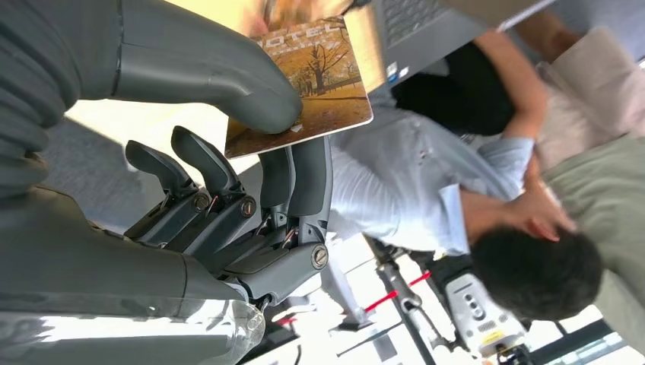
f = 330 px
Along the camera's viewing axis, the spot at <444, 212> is 598 millimeters out.
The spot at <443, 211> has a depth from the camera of 598 millimeters.
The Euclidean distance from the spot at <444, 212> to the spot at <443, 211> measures 3 millimeters.
